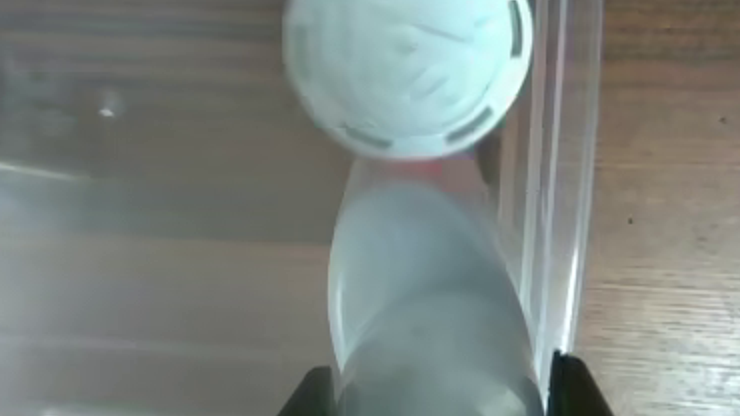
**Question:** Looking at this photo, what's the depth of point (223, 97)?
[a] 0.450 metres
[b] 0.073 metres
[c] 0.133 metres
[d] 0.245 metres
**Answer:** [d] 0.245 metres

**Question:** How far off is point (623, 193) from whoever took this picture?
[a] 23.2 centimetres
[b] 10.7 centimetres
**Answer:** [a] 23.2 centimetres

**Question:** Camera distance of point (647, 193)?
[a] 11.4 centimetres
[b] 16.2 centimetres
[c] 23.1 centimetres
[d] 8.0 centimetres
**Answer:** [c] 23.1 centimetres

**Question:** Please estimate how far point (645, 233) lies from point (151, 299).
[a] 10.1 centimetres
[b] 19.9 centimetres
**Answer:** [b] 19.9 centimetres

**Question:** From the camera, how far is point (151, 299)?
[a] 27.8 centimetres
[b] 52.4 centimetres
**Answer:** [a] 27.8 centimetres

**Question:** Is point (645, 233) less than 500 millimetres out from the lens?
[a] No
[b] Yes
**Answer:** [b] Yes

